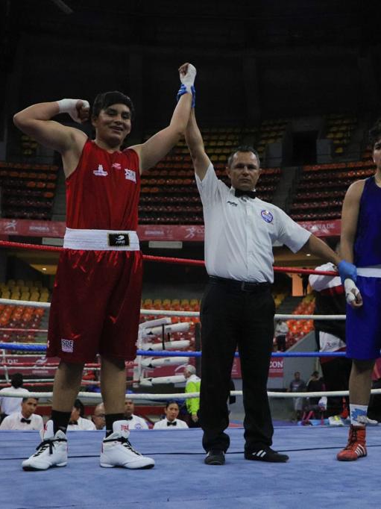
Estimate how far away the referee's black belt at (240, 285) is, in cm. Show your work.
Edges: (208, 281), (271, 288)
Real size: about 24.0 cm
Size in the image = sqrt((271 - 208)^2 + (288 - 281)^2) = 63 px
Focal length: about 630 px
Distance = focal length * real size / size in the image = 630 * 24.0 / 63 = 240.0 cm
